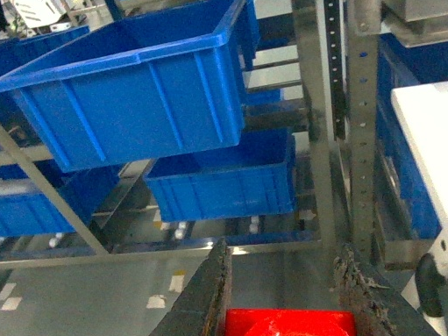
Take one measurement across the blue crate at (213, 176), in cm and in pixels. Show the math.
Actual size ≈ 41.8 cm
Endpoints: (147, 182), (291, 170)
Size in the image = √((291 - 147)² + (182 - 170)²) = 144 px
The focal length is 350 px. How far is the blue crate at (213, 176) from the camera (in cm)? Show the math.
Distance from the camera = focal length × actual size / size in the image = 350 × 41.8 / 144 = 101.6 cm
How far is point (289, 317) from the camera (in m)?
0.077
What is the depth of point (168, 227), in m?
1.439
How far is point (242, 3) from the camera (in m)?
0.674
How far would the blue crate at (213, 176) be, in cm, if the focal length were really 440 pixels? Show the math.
Distance from the camera = focal length × actual size / size in the image = 440 × 41.8 / 144 = 127.7 cm
